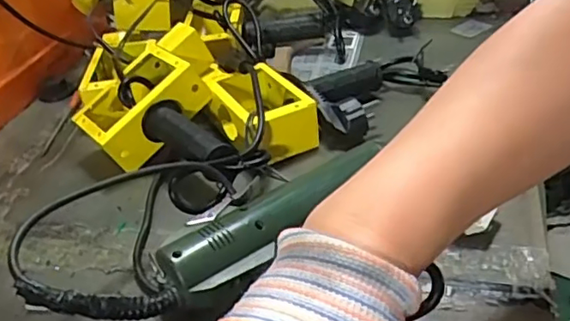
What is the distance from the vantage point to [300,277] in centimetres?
18.4

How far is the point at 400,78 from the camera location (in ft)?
1.817

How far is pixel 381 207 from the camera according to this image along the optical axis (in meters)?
0.198

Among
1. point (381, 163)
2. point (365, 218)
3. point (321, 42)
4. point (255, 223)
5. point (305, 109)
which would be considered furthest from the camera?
point (321, 42)

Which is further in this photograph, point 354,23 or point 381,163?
point 354,23

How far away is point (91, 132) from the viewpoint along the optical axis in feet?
1.568

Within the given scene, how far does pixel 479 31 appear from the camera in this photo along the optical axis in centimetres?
64.1

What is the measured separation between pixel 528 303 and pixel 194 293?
194 mm

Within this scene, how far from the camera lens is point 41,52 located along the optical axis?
61.6 centimetres

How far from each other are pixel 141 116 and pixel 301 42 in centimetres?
23.6

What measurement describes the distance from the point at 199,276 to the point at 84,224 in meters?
0.148

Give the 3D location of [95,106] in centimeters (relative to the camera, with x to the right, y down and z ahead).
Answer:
(-16.6, -4.7, 51.1)

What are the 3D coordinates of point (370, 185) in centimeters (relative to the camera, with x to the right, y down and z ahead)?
(3.1, 0.9, 21.0)

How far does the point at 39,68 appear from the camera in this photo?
62.4cm

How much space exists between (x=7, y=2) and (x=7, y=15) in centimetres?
2.2

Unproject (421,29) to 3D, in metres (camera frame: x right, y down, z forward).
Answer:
(0.151, -0.145, 0.654)

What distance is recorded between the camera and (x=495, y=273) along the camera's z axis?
362 mm

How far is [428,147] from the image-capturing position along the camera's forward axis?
22.2 centimetres

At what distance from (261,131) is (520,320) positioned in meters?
0.226

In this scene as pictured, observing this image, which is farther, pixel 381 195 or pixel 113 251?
pixel 113 251

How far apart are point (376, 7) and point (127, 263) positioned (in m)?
0.416

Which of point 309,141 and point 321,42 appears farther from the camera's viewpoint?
point 321,42

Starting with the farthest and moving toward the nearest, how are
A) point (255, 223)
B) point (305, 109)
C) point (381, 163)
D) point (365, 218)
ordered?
point (305, 109) → point (255, 223) → point (381, 163) → point (365, 218)
